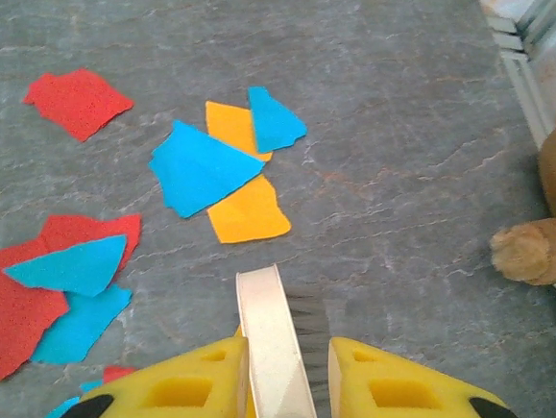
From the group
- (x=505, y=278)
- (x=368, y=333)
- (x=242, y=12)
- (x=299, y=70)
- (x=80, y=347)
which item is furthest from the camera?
(x=242, y=12)

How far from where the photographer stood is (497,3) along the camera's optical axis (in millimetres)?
445

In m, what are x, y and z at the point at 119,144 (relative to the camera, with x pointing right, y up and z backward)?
(-0.120, 0.049, -0.287)

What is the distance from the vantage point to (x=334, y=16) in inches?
15.23

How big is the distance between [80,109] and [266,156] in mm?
150

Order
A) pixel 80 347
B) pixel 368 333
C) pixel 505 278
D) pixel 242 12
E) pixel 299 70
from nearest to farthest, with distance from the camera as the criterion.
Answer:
pixel 80 347
pixel 368 333
pixel 505 278
pixel 299 70
pixel 242 12

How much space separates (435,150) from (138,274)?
259 mm

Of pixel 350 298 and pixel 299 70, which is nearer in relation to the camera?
pixel 350 298

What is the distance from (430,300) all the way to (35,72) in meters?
0.354

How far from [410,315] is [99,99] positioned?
288 mm

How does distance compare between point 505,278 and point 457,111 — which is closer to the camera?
point 505,278

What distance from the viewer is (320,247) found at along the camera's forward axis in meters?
0.270

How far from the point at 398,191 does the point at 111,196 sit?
8.55 inches

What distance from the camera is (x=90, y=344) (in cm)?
22.3

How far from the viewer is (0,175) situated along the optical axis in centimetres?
26.4

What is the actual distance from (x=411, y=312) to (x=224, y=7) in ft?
1.075

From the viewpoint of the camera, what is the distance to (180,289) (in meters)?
0.245

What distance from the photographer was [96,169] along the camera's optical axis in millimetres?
275

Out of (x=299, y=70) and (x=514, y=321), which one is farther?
(x=299, y=70)

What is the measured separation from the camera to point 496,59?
393 mm

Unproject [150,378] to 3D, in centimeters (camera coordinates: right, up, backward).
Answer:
(-2.4, -3.2, -7.1)

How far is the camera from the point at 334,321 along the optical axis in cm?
24.8

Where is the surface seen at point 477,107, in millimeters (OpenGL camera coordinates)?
(193, 98, -356)
